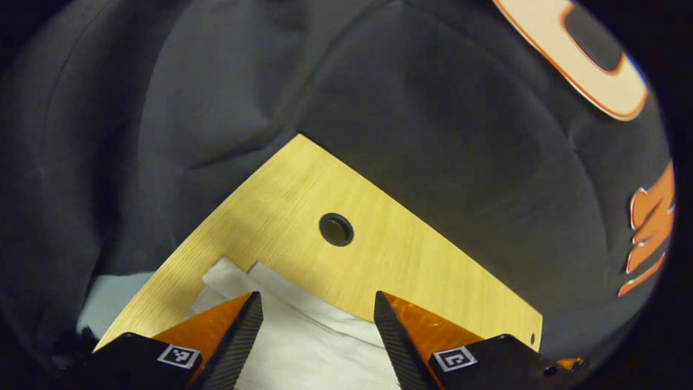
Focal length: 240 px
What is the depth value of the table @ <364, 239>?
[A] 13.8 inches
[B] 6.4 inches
[A] 13.8 inches
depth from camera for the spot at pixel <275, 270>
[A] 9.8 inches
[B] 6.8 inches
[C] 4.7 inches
[A] 9.8 inches
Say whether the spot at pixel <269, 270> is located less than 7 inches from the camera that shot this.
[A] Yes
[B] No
[B] No
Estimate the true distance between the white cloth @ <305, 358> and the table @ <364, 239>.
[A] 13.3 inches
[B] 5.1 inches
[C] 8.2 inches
[C] 8.2 inches
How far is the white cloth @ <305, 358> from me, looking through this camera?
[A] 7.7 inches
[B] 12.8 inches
[A] 7.7 inches
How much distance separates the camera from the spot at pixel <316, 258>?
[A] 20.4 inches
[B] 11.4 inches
[B] 11.4 inches
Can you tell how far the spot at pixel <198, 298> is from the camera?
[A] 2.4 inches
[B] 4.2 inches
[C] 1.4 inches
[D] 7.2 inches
[D] 7.2 inches
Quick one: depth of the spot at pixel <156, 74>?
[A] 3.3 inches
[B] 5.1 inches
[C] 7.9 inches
[C] 7.9 inches
